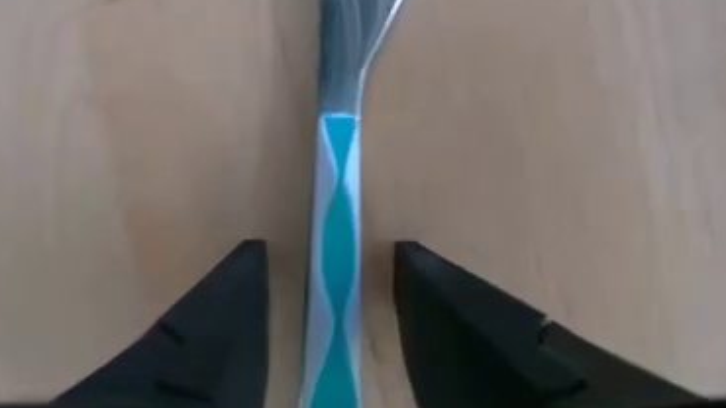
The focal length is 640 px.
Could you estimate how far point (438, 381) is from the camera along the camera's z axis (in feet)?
0.292

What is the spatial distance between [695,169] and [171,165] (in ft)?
0.284

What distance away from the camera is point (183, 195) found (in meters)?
0.113

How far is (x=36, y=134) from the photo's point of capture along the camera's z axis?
0.370 ft

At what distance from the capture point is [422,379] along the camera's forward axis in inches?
3.77

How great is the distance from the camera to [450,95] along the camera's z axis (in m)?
0.107

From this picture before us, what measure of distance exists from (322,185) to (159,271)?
36 mm

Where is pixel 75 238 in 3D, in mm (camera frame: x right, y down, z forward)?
(-55, 7, 116)

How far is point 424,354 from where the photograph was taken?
0.306ft

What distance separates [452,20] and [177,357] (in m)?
0.069

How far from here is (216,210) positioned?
11.3 cm

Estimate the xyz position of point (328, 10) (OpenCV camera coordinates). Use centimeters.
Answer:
(-0.6, -3.2, 10.3)

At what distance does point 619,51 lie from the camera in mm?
104

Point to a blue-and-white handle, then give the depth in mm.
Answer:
[338,254], 108 mm
